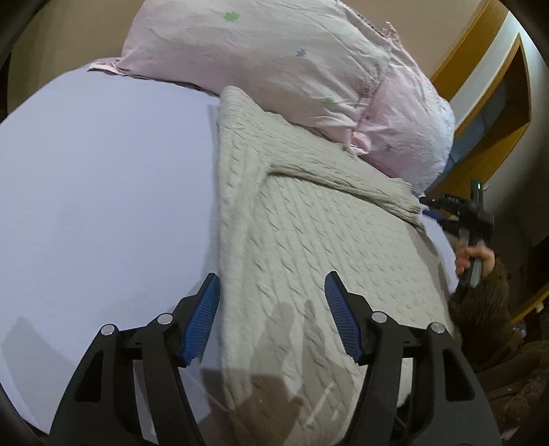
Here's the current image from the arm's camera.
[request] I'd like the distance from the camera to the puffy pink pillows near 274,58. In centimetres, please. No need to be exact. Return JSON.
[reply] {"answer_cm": 30}
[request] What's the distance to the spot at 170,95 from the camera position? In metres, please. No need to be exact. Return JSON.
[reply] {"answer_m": 0.27}
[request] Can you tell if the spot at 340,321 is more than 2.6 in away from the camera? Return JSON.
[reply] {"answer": true}
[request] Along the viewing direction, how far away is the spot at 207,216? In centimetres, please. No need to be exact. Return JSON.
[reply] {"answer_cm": 16}
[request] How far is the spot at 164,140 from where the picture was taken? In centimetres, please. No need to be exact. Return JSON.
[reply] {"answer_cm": 19}
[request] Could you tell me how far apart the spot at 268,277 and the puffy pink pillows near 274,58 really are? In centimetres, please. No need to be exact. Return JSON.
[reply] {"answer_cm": 37}
